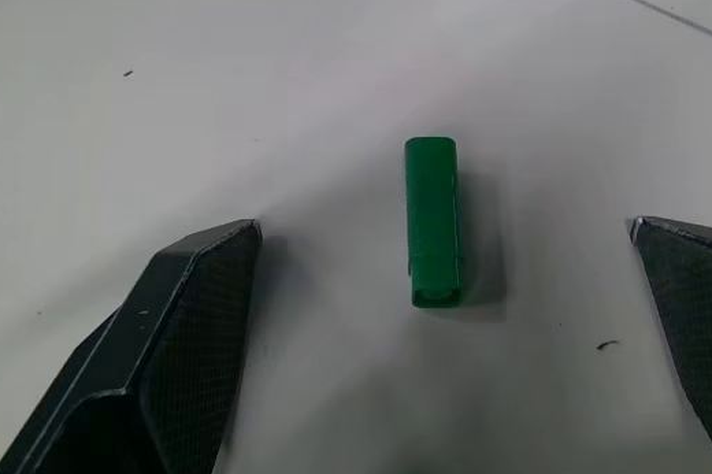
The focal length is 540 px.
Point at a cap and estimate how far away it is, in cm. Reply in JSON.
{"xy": [433, 221], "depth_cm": 9.7}
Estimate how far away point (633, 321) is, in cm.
9.9
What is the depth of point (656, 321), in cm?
9.8
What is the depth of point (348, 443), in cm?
9.1
